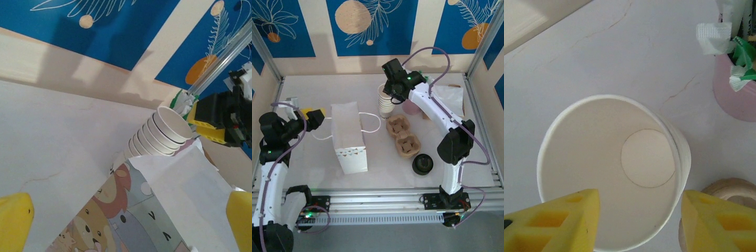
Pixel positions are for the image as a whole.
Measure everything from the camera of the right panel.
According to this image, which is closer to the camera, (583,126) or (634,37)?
(583,126)

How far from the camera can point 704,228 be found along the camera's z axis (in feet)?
0.21

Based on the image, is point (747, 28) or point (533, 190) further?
point (533, 190)

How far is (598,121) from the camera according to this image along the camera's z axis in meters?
0.17

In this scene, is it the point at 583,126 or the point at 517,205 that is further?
the point at 517,205

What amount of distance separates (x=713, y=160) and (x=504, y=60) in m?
0.47

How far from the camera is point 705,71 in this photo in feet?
1.00

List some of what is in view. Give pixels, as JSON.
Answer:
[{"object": "top cup", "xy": [613, 168]}]

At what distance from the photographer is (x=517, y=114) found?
1.408 ft

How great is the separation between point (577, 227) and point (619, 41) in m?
0.35

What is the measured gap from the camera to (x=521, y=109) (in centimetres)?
42.6

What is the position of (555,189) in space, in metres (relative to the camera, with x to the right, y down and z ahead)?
(-0.050, 0.043, 0.140)

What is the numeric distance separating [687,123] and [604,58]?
0.608 ft

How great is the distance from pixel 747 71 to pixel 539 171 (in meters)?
0.13

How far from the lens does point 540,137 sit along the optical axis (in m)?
0.40

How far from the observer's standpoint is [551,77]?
40.6 cm

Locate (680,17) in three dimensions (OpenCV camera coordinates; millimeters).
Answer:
(81, -172, 325)

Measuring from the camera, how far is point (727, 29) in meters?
0.09
